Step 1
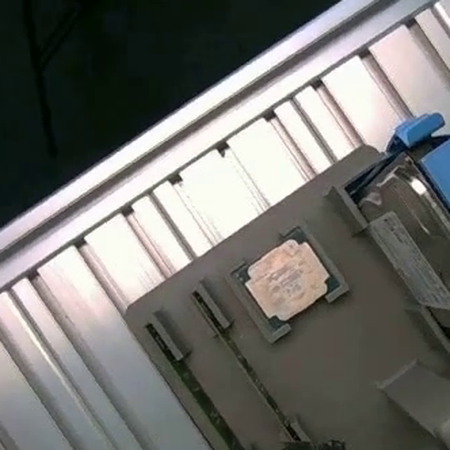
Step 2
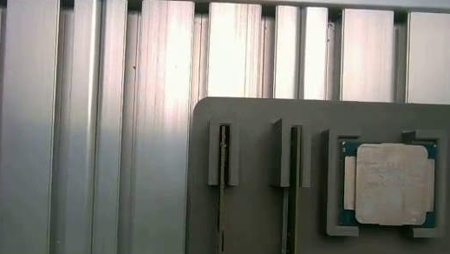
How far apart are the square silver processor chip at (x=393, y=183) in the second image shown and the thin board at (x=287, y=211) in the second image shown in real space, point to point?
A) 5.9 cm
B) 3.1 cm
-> A
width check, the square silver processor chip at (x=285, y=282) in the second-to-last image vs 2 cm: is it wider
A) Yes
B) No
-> A
